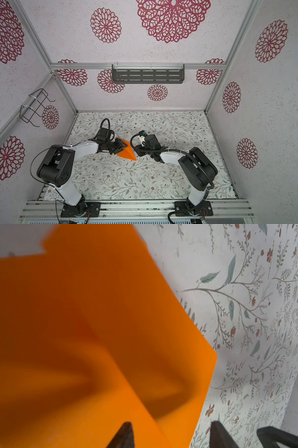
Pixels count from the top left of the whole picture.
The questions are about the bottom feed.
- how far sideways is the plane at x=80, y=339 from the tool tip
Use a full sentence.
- Measured sideways from the fingers, the position of the plane at x=80, y=339 is 48 mm left.
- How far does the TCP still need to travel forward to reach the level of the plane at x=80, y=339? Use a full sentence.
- Along where the gripper points, the separation between its tips and the plane at x=80, y=339 is 19 mm.
